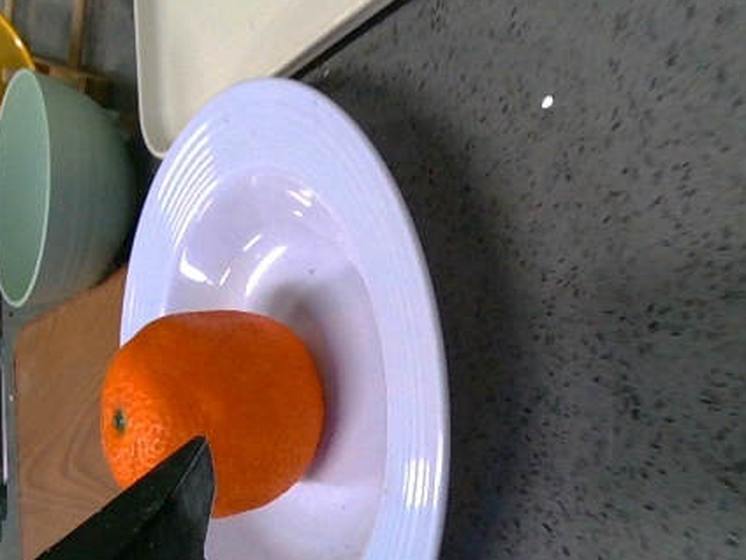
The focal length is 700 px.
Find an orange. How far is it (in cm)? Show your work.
Pixel: (224, 375)
Edges: (102, 413), (322, 413)
Span in the image = 322 − 102 = 220 px
True span ≈ 7.3 cm
Distance = focal length × true span ÷ span in the image = 700 × 7.3 ÷ 220 = 23.2 cm
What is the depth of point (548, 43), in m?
0.188
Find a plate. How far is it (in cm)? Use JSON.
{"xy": [275, 213], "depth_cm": 26.1}
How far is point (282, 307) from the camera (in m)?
0.279
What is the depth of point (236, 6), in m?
0.313
